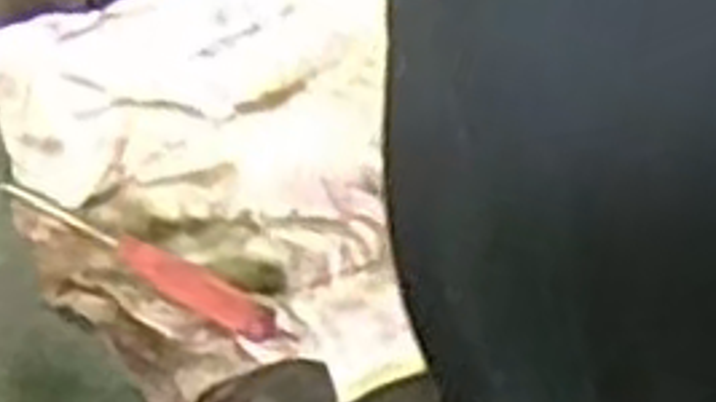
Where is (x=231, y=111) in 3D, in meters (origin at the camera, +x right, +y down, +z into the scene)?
(-0.040, -0.029, 0.547)

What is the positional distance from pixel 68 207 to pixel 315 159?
0.078m

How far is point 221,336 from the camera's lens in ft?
1.676

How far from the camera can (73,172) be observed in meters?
0.534

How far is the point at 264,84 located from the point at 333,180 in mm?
44

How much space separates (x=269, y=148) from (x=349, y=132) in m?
0.026

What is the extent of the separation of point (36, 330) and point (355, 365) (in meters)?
0.096

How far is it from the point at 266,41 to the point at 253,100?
0.025 metres

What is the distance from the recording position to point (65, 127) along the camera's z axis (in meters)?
0.536

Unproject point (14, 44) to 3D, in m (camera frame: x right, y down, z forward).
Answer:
(-0.108, -0.050, 0.537)

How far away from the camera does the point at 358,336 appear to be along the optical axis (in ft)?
1.696

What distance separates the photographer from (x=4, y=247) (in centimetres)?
52.9

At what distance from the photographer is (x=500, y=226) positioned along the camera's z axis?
38.4cm

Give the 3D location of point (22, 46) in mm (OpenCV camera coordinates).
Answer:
(-106, -49, 538)

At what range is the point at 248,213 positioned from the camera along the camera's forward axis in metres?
0.527

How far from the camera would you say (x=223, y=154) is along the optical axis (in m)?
0.536

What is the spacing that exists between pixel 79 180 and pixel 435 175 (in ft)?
0.560

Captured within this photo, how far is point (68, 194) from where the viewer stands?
53.3 cm
